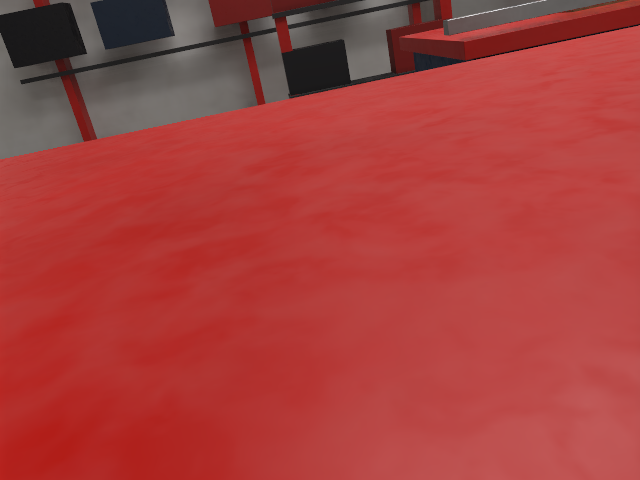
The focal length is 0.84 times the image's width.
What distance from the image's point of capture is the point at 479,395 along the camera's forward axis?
16.7 cm

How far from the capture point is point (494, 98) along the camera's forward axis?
1.902ft

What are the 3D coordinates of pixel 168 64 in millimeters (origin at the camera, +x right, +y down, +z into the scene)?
(-1563, -1811, 5564)

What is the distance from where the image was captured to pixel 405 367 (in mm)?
187

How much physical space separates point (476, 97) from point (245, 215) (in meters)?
0.353

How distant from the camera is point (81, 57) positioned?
5456 mm

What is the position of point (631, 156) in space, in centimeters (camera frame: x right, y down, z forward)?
(19.4, -5.2, 33.6)

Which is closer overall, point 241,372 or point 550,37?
point 241,372

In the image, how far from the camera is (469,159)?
39.5cm

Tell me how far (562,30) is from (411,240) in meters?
1.452

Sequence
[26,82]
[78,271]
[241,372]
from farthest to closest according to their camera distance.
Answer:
[26,82] > [78,271] > [241,372]

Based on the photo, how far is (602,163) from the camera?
33.4cm

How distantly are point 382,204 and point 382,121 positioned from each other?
0.262m

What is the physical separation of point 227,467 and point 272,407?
2.6 cm

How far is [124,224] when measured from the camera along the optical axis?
40.9cm

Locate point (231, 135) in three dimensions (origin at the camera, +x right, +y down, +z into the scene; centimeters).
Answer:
(-11.1, -13.1, 67.7)

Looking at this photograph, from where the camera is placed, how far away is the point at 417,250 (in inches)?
10.64

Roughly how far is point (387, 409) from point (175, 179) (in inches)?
15.56

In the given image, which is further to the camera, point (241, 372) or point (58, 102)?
point (58, 102)

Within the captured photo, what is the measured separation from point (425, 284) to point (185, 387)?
10.9 centimetres

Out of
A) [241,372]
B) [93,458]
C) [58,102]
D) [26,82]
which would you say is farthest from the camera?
[58,102]

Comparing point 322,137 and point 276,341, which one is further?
point 322,137

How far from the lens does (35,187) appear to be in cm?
60.8
